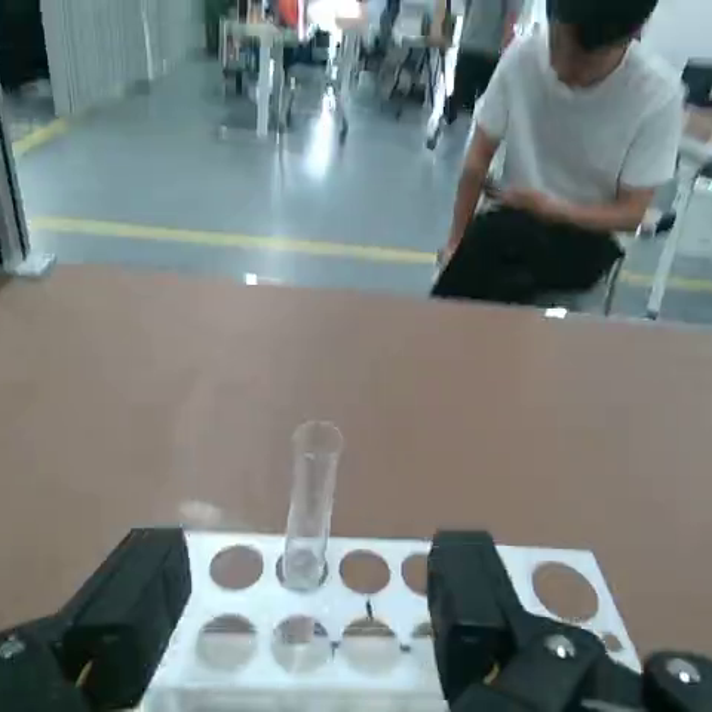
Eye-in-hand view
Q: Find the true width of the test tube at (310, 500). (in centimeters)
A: That'd be about 1.7 centimeters.
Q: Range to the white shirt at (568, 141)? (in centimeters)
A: 134.3 centimeters from the camera.
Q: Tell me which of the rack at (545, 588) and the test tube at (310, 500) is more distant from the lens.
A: That's the rack.
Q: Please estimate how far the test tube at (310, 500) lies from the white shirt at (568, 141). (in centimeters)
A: Close to 137.1 centimeters.
